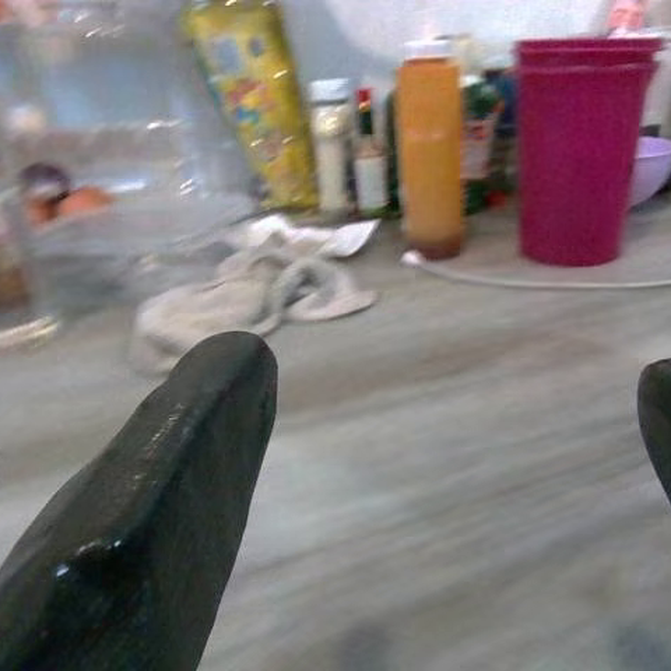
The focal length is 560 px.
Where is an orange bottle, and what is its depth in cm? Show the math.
Pixel: (428, 147)
Endpoints: (427, 42), (433, 258)
Size in the image = √((433 − 427)² + (258 − 42)²) = 216 px
Actual size ≈ 16.1 cm
Distance = focal length × actual size / size in the image = 560 × 16.1 / 216 = 41.7 cm
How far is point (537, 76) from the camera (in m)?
0.395
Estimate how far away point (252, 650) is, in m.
0.170
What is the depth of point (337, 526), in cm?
21.3
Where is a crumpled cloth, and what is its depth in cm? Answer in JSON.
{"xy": [246, 294], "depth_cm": 36.3}
